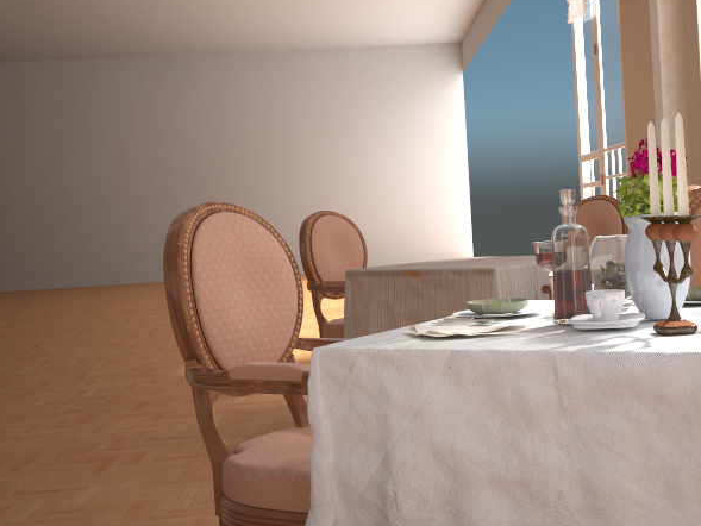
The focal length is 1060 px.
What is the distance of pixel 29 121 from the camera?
19073mm

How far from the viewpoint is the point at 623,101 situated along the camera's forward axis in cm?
716

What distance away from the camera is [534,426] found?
145cm

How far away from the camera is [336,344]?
66.5 inches

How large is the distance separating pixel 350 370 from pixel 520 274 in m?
2.30

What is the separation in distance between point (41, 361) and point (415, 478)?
22.1ft

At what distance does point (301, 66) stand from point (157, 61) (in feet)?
8.28

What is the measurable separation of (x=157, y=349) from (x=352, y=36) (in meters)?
10.8

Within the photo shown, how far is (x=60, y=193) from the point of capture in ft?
62.7

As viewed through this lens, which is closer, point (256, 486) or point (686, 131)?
point (256, 486)

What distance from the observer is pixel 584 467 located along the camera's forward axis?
1.41 metres

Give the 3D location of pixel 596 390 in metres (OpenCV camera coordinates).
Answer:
(0.33, 0.17, 1.39)

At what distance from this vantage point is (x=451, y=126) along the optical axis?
18972mm

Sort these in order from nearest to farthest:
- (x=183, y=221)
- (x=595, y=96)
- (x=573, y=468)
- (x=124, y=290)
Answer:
(x=573, y=468), (x=183, y=221), (x=595, y=96), (x=124, y=290)

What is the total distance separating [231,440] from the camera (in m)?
4.43

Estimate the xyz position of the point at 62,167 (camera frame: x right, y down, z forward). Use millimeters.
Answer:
(-5030, -1690, 19088)

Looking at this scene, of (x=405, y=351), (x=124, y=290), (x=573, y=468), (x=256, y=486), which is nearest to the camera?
(x=573, y=468)

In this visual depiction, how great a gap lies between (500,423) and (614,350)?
20 centimetres

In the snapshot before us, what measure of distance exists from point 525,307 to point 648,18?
3081 millimetres

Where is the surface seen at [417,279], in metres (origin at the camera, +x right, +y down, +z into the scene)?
(0.25, 0.06, 4.02)

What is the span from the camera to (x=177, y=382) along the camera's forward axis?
20.5ft

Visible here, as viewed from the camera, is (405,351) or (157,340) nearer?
(405,351)

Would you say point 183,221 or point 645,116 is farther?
point 645,116
